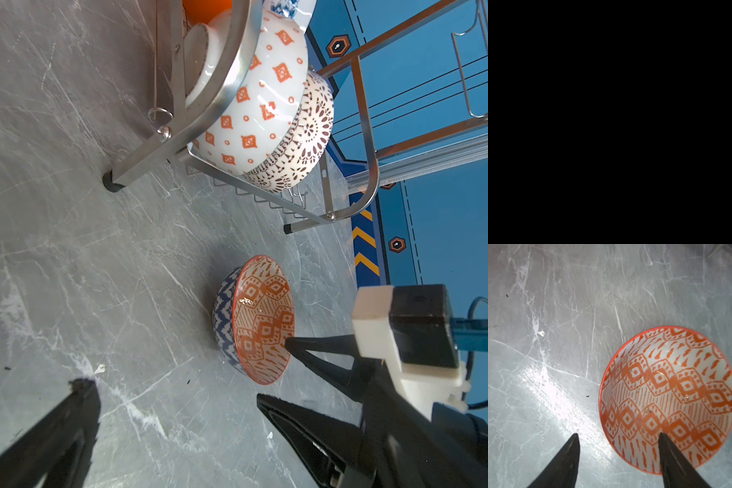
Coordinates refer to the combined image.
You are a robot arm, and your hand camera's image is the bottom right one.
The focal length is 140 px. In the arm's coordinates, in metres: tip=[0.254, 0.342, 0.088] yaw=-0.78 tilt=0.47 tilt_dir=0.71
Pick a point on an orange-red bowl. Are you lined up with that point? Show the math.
Orange-red bowl: pixel (667, 400)
Going straight down, the gripper lands at: (616, 419)
Gap right in the image ≈ 0.059 m
Gap up in the image ≈ 0.010 m
Image right, in the arm's axes = (cos(yaw), sin(yaw)) = (cos(-0.78), sin(-0.78)) = (0.711, -0.703)
Image up, in the arm's axes = (-sin(yaw), cos(yaw)) = (0.703, 0.711)
Move = gap right × image right + gap up × image up = 0.059 × (0.711, -0.703) + 0.010 × (0.703, 0.711) = (0.049, -0.034) m
Goal = tip + move = (0.254, 0.342) + (0.049, -0.034) = (0.303, 0.308) m
Distance to move = √(0.049² + (-0.034)²) = 0.060 m
Lined up (within 0.02 m)? 0.060 ≥ 0.02, so no
